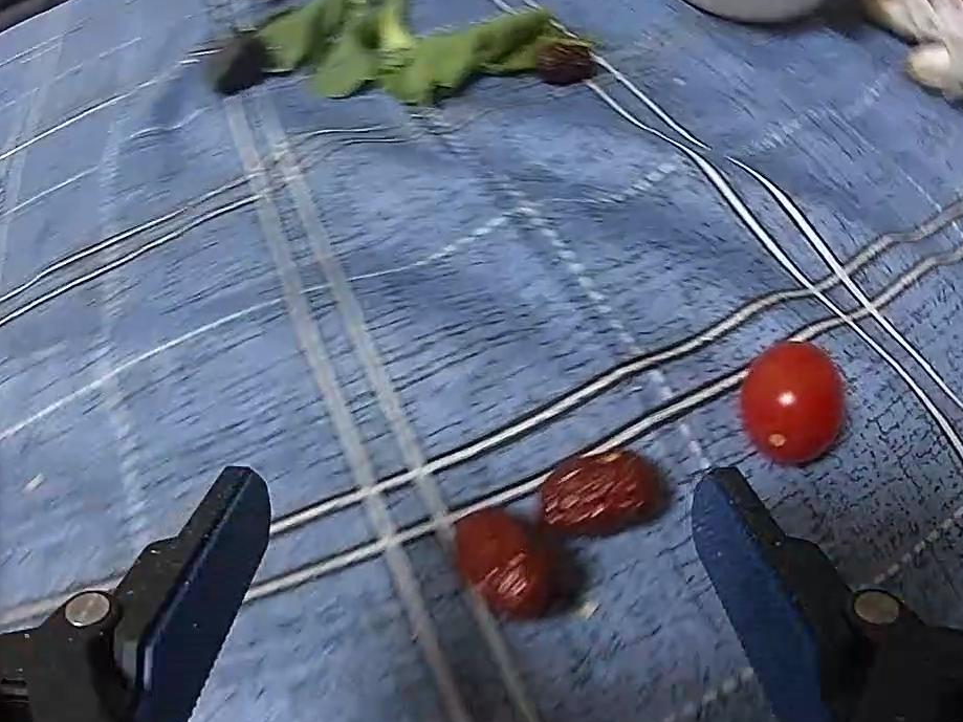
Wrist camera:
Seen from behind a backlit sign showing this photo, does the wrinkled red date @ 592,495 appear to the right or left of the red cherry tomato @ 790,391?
right
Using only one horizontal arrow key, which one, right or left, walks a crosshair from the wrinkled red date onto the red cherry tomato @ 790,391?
right
